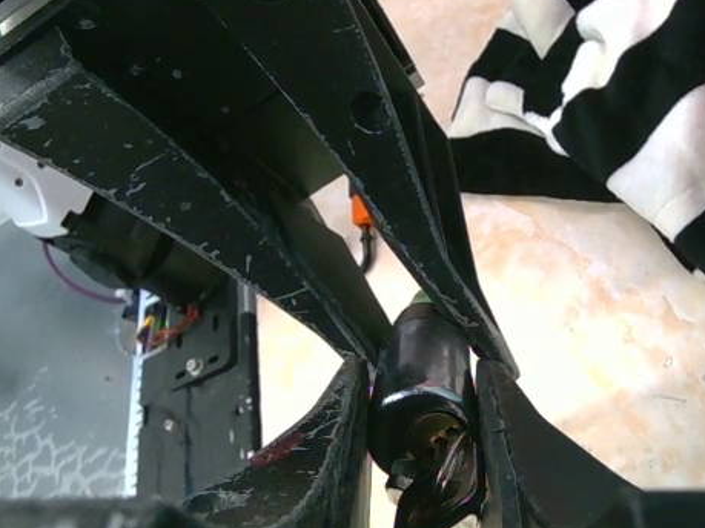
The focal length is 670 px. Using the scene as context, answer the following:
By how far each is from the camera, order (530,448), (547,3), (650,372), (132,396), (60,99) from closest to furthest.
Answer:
1. (530,448)
2. (60,99)
3. (650,372)
4. (547,3)
5. (132,396)

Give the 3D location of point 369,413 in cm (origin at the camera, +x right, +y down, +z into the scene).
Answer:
(0.4, 2.8, 12.5)

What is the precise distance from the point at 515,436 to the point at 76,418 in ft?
2.018

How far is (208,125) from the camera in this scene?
15.6cm

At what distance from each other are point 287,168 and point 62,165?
0.061 metres

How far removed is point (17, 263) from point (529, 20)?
25.74 inches

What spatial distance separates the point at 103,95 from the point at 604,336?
13.24 inches

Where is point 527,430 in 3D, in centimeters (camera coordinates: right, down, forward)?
(2.6, 2.5, 9.6)

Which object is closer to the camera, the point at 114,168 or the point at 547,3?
the point at 114,168

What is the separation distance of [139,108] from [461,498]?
0.093 meters

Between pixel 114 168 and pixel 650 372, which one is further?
pixel 650 372

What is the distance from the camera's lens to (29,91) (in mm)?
120

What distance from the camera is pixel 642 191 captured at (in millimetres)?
349

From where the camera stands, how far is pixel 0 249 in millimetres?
878

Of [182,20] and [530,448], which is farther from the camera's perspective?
[182,20]

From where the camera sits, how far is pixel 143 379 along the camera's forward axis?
0.606 metres

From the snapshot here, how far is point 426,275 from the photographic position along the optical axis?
15.4 centimetres

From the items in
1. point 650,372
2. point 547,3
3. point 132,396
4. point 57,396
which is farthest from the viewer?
point 57,396

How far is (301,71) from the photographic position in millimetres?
128

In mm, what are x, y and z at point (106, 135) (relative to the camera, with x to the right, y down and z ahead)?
(-44, -23, 128)

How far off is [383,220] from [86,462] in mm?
537

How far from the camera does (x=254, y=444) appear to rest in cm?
50.9

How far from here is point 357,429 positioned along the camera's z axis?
0.106 metres
